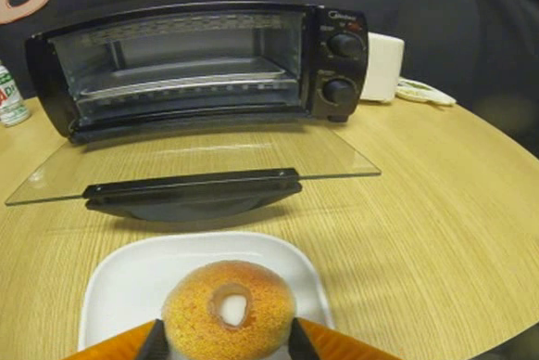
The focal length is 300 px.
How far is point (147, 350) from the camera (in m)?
0.12
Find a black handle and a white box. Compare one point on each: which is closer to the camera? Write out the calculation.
Black handle: pixel (193, 191), depth ≈ 19.1 cm
White box: pixel (382, 67), depth ≈ 36.4 cm
Compare the depths: 19.1 < 36.4
Answer: black handle
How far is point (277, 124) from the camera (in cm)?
34.8
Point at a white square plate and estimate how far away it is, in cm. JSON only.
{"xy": [128, 285], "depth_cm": 18.7}
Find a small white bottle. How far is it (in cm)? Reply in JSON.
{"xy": [6, 92], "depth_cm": 42.1}
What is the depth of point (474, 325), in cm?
15.3
